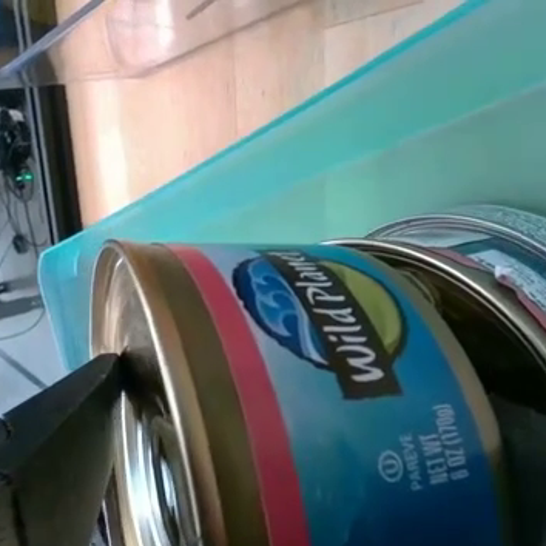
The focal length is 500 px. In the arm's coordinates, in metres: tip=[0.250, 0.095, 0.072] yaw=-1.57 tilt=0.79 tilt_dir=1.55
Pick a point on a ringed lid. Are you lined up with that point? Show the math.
Ringed lid: pixel (147, 448)
Where the gripper would land, going straight down: (250, 370)
Gap right in the picture ≈ -0.004 m
Gap up in the picture ≈ -0.008 m
Picture right, in the arm's axes = (cos(yaw), sin(yaw)) = (cos(-1.57), sin(-1.57)) = (0.001, -1.000)
Picture up, in the arm's axes = (-sin(yaw), cos(yaw)) = (1.000, 0.001)
Move = gap right × picture right + gap up × picture up = -0.004 × (0.001, -1.000) + (-0.008) × (1.000, 0.001) = (-0.008, 0.004) m
Goal = tip + move = (0.250, 0.095) + (-0.008, 0.004) = (0.242, 0.099) m
Length of the move = √((-0.008)² + 0.004²) = 0.009 m
Lined up (within 0.02 m)? 0.009 < 0.02, so yes
